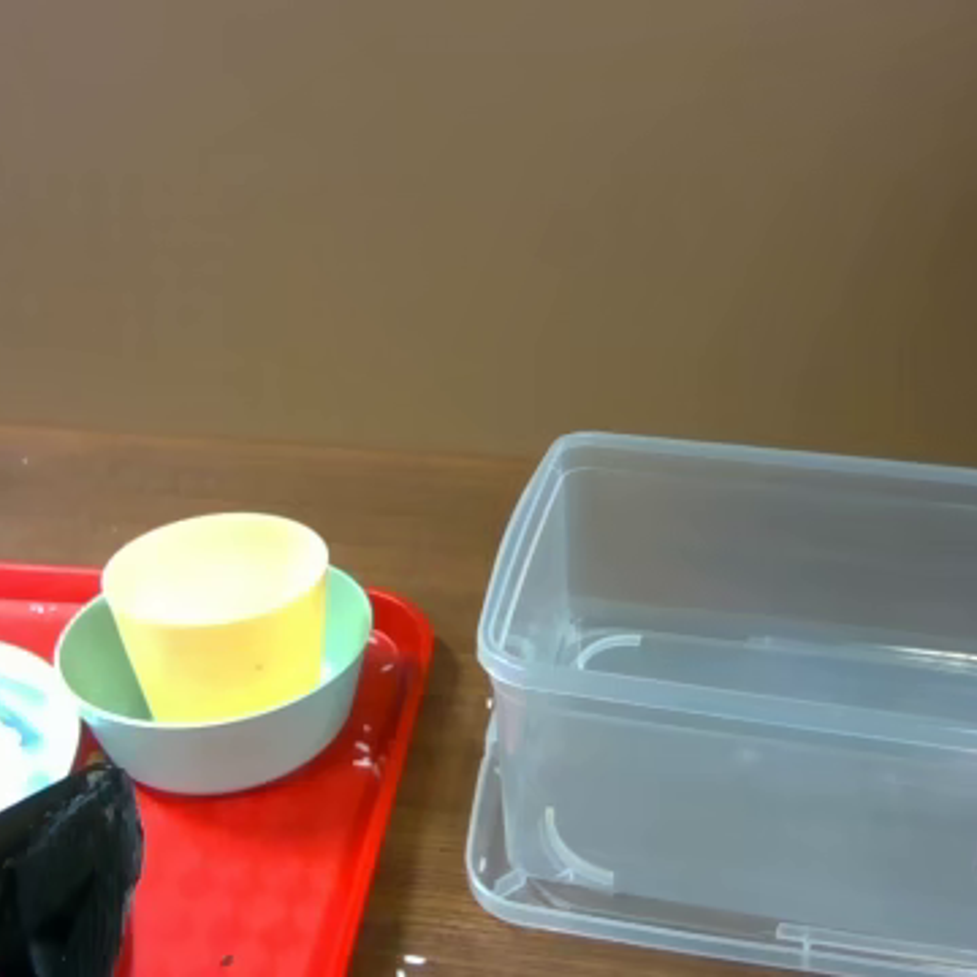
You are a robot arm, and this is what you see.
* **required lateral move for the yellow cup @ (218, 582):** left
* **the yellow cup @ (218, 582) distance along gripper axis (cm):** 20
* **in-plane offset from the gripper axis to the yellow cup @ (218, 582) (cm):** left: 13 / down: 9
